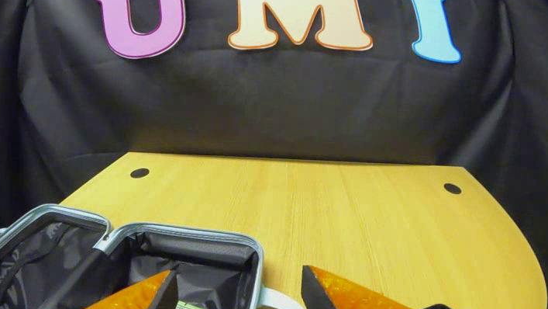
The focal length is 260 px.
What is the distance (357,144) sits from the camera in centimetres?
67.0

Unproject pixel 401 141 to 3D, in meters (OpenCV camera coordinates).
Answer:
(0.379, -0.046, 0.664)

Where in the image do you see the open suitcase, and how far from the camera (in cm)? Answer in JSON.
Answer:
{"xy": [204, 246], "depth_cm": 32.2}

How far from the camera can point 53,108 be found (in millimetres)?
590

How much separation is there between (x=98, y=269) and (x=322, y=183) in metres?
0.510

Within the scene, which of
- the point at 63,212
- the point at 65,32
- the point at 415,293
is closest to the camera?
the point at 415,293

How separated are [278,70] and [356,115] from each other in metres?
0.241

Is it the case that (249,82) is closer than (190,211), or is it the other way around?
(190,211)

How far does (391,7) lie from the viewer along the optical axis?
0.514 meters

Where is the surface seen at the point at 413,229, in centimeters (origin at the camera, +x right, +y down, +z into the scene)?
(29.2, 16.5, 43.1)

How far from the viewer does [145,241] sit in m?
0.328

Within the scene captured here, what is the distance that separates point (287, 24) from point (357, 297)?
616 millimetres

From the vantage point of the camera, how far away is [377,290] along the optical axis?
30.2 centimetres

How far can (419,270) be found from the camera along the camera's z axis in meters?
0.330

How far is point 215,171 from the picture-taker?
0.630 m

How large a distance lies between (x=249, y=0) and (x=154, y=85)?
355 mm

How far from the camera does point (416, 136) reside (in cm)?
65.6

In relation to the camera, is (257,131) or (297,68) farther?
(257,131)
